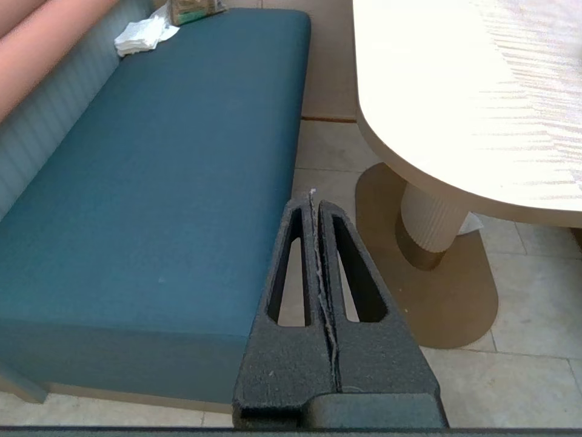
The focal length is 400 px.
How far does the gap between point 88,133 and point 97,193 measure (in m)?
0.196

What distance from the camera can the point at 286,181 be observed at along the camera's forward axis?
756 mm

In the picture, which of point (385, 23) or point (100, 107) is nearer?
point (385, 23)

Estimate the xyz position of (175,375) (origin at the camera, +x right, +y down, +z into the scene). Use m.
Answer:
(-0.199, 0.269, 0.656)

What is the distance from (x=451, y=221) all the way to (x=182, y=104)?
2.341ft

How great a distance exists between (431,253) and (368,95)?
2.544 feet

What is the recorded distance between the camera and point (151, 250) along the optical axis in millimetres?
607

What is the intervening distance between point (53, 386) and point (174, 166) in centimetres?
54.7

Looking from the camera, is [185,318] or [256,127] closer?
[185,318]

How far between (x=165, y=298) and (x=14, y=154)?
1.318 ft

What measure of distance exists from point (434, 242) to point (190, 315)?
29.37 inches

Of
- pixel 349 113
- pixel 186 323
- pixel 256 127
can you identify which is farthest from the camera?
pixel 349 113

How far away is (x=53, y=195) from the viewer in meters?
0.684

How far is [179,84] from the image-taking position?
3.091ft

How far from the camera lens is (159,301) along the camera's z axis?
0.550 meters

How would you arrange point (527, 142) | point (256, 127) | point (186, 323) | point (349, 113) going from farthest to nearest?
point (349, 113) > point (256, 127) > point (186, 323) > point (527, 142)

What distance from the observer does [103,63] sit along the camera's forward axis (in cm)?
96.8

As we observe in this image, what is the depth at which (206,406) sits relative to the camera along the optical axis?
32.43 inches

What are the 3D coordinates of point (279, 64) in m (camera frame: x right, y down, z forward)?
(-0.031, -0.396, 1.013)

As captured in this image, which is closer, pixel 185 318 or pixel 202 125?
pixel 185 318

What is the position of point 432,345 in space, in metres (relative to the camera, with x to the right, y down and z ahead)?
(0.355, 0.319, 0.992)

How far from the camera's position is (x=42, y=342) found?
1.905 ft

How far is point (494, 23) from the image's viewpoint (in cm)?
56.7
